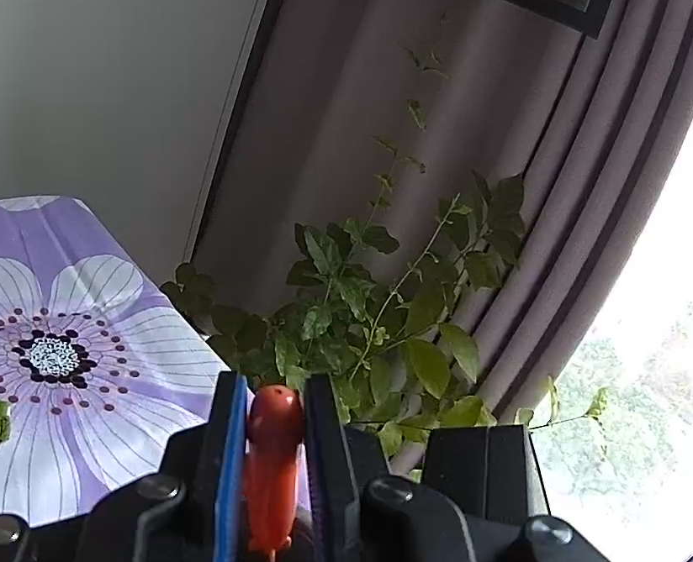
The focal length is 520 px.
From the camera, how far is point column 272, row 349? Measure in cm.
57.0
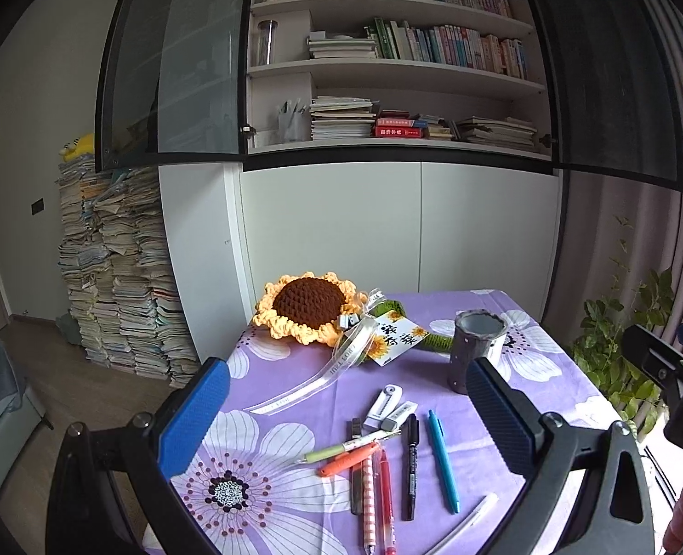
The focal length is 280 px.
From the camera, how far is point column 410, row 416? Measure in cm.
30.0
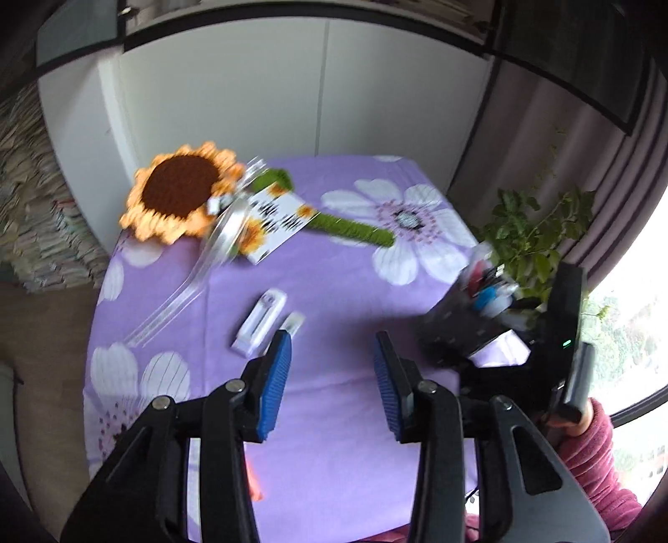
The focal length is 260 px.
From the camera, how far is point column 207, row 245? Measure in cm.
26.8
